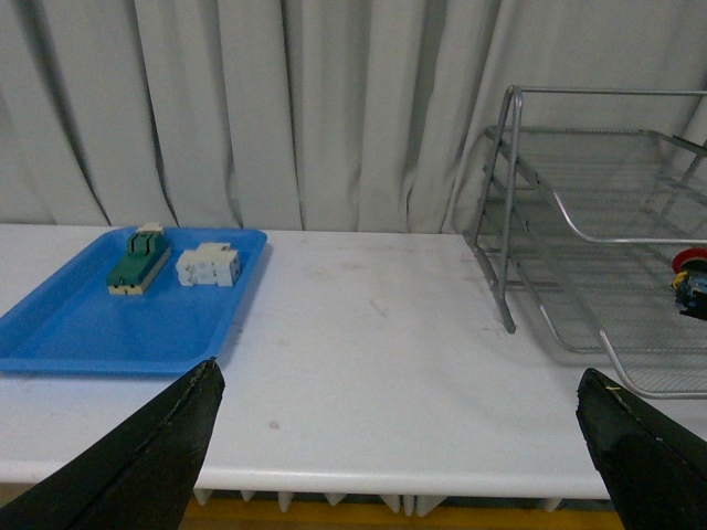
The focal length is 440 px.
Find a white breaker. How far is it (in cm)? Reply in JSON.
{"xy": [209, 265], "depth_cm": 60.1}
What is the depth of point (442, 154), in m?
0.670
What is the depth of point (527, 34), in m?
0.584
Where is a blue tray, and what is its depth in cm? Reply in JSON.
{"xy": [66, 330], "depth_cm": 53.2}
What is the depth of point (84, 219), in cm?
74.7
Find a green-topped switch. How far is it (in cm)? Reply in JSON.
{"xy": [137, 261], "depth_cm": 61.6}
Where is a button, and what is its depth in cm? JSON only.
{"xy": [690, 276], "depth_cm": 41.1}
